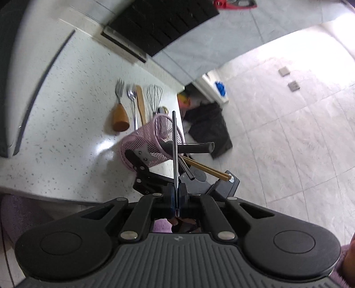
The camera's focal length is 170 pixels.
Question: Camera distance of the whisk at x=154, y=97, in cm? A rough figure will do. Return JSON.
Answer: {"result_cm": 48}

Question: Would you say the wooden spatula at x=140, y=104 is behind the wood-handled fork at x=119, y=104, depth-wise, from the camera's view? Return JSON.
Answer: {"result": true}

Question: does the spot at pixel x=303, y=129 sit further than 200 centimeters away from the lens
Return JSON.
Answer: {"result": false}

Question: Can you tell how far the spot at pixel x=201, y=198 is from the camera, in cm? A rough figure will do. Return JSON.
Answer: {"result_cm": 10}

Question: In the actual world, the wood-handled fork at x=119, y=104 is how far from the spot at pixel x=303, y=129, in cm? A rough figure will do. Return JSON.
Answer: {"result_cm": 125}

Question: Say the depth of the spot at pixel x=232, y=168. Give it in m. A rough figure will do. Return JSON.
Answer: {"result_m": 1.27}

